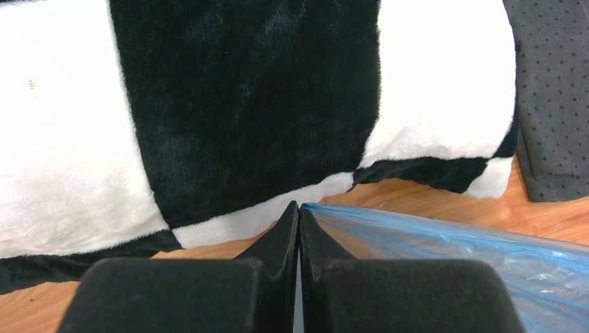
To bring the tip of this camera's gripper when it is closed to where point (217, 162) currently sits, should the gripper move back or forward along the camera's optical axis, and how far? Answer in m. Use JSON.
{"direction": "forward", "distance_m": 0.027}

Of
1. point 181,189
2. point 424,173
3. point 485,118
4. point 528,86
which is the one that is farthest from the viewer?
point 528,86

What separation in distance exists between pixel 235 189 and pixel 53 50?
11.6 centimetres

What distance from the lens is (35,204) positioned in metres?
0.150

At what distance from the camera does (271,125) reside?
17.7 cm

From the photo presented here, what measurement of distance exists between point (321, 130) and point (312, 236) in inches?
4.18

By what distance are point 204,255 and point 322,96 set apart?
0.216 meters

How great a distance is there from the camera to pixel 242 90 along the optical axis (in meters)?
0.162

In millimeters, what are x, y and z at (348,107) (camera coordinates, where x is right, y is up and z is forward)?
(31, 40, 194)

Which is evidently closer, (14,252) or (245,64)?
(245,64)

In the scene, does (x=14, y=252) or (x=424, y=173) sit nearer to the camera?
(x=14, y=252)

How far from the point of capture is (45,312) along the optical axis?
27.2cm

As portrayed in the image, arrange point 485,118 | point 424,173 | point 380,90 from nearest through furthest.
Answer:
point 380,90, point 485,118, point 424,173

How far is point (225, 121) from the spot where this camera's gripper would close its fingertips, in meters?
0.063

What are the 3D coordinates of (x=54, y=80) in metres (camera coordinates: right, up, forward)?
(-0.112, 0.041, 0.135)

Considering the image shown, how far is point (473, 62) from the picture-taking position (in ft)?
0.734

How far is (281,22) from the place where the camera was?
0.160 metres

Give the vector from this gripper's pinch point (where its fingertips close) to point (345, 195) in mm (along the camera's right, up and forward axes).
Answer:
(55, -13, 206)

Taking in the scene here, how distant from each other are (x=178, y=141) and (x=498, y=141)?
270 mm

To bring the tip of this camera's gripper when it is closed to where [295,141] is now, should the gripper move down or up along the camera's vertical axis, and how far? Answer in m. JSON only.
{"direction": "up", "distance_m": 0.036}

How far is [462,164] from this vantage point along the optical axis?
279 millimetres

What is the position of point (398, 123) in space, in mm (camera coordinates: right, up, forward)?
(72, 34, 220)

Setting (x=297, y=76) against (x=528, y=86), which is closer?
(x=297, y=76)

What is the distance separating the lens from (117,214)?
0.175m

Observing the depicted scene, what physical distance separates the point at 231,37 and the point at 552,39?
48.7 centimetres

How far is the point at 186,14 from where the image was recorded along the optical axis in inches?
5.78

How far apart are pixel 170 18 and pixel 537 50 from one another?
480 millimetres
